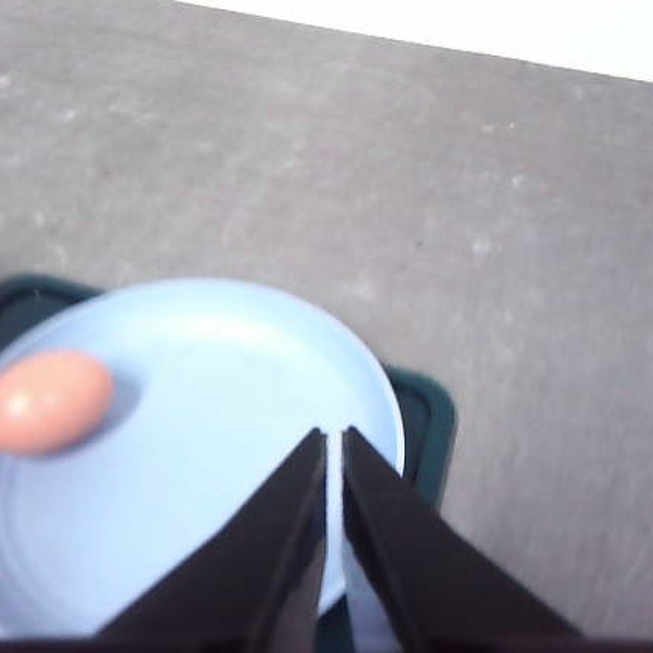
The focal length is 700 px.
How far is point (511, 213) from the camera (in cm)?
48.5
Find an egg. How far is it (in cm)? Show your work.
Position in the image: (48, 399)
Endpoints: (23, 360), (66, 446)
Size in the image = sqrt((66 - 23)**2 + (446 - 360)**2) = 96 px
True size ~ 4.2 cm
Distance = focal length * true size / size in the image = 700 * 4.2 / 96 = 30.6 cm
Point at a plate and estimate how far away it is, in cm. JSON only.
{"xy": [227, 366], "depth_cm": 36.2}
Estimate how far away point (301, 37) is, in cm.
66.4
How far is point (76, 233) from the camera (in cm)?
44.8
